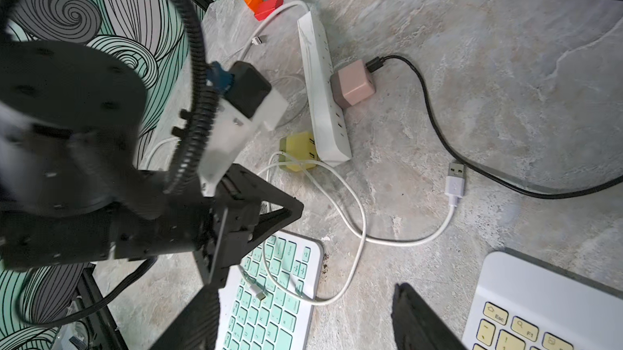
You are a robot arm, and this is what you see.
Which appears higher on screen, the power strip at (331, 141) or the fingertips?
The power strip at (331, 141).
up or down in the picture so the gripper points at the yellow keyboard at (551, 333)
Down.
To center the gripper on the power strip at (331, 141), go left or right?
Right.
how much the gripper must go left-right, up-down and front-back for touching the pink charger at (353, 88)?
2.4 inches to the right; 0.1 inches up; 9.9 inches forward.
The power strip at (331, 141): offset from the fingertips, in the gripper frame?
1.3 inches to the right; 1.7 inches down; 8.3 inches forward.
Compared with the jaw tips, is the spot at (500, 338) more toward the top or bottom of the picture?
Bottom.
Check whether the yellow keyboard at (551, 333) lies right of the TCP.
Yes.
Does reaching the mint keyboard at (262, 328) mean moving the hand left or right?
Left.
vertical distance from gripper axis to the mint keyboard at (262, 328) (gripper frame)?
8.9 inches down.
